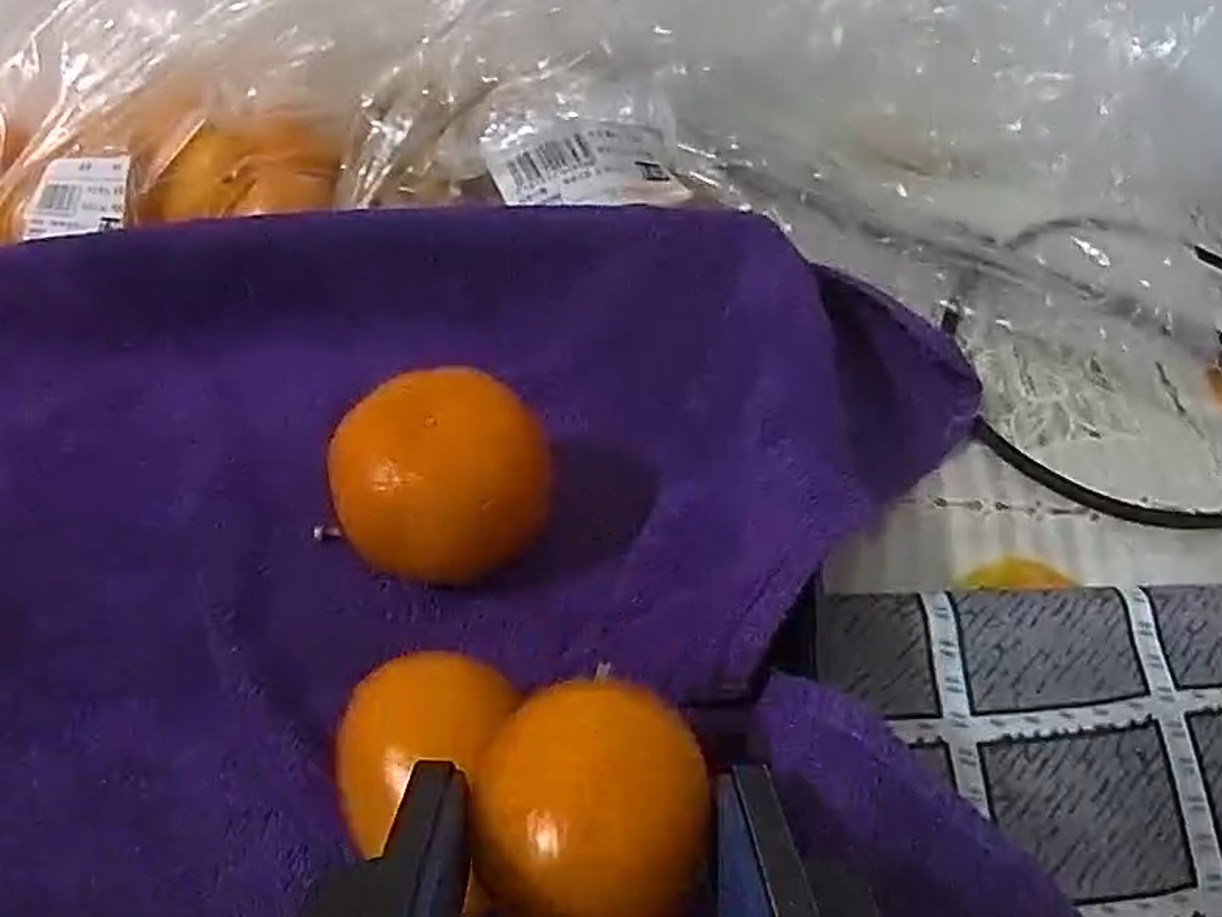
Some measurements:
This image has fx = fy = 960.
I'm about to grab the small orange fruit seen at column 437, row 467. How wide is it in centimeters? -> Roughly 4.2 cm.
So how far away from us is the small orange fruit seen at column 437, row 467 in this picture in centimeters? -> Roughly 16.8 cm.
Tell me the distance from the camera to the purple towel. In centimeters, please. -> Roughly 16.5 cm.
Not the pixel distance, the real one: how far is the small orange fruit seen at column 437, row 467 from the purple towel seen at column 13, row 741 in centimeters? -> Roughly 10.3 cm.
